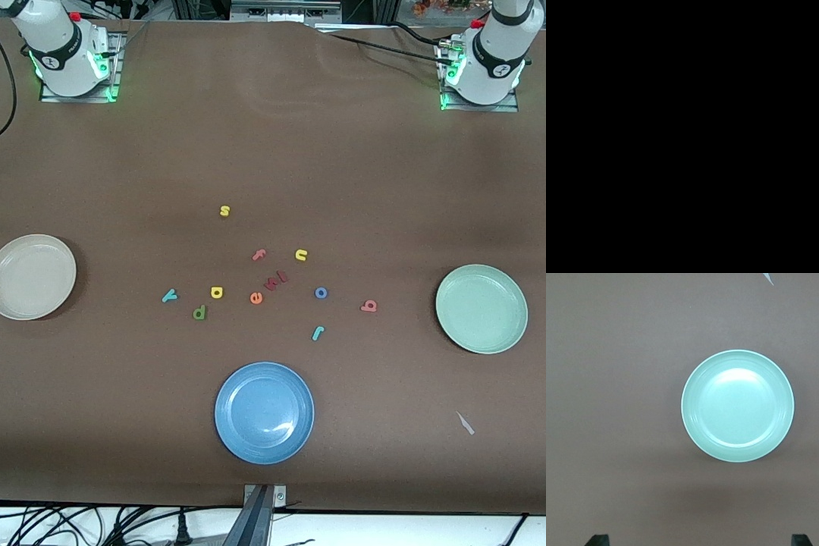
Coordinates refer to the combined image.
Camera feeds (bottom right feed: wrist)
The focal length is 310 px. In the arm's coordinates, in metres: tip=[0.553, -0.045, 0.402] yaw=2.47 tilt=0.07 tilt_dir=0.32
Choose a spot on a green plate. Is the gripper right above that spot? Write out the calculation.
Green plate: pixel (737, 407)
Going straight down, the gripper lands at: (724, 426)
Error right in the picture ≈ 0.024 m
Error up in the picture ≈ 0.034 m
Picture right, in the arm's axes = (cos(yaw), sin(yaw)) = (cos(2.47), sin(2.47)) = (-0.783, 0.622)
Picture up, in the arm's axes = (-sin(yaw), cos(yaw)) = (-0.622, -0.783)
Move = error right * picture right + error up * picture up = 0.024 * (-0.783, 0.622) + 0.034 * (-0.622, -0.783) = (-0.040, -0.012) m
Goal = tip + move = (0.553, -0.045) + (-0.040, -0.012) = (0.513, -0.057) m
Distance to move = sqrt((-0.040)^2 + (-0.012)^2) = 0.042 m
Lined up (within 0.02 m)? 0.042 >= 0.02, so no
